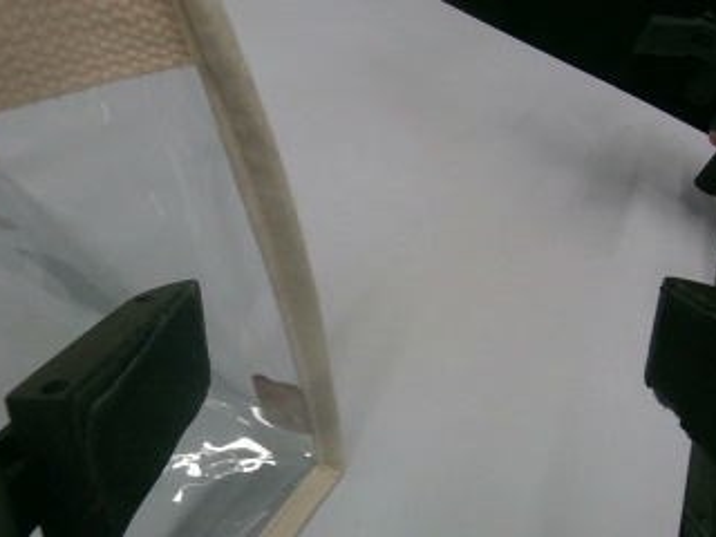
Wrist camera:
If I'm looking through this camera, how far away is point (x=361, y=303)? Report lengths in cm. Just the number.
25.8
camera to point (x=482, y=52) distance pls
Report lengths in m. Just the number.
0.510
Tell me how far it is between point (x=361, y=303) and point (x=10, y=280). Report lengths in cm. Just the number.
16.2
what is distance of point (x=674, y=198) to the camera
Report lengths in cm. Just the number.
40.3
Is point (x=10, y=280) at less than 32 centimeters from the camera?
yes
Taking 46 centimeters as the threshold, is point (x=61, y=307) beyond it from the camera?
no
